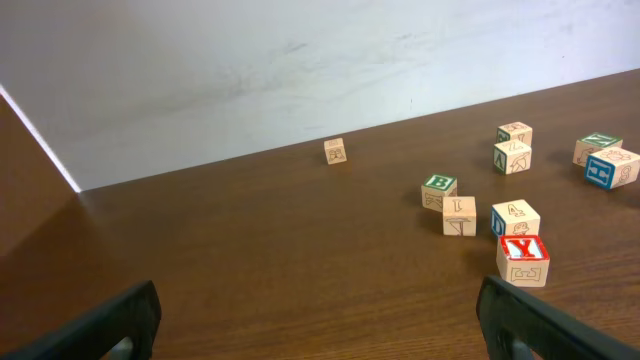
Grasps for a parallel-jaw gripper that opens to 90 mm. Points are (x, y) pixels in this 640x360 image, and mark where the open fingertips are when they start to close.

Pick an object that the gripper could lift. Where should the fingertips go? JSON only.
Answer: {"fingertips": [[490, 167], [533, 158]]}

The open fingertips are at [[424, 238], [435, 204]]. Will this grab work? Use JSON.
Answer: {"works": false, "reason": "slips"}

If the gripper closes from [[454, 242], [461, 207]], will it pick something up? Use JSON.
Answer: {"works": true}

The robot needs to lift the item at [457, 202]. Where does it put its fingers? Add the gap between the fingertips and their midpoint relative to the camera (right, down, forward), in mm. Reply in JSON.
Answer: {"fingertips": [[434, 222], [477, 214]], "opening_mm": 46, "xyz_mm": [143, 40, 342]}

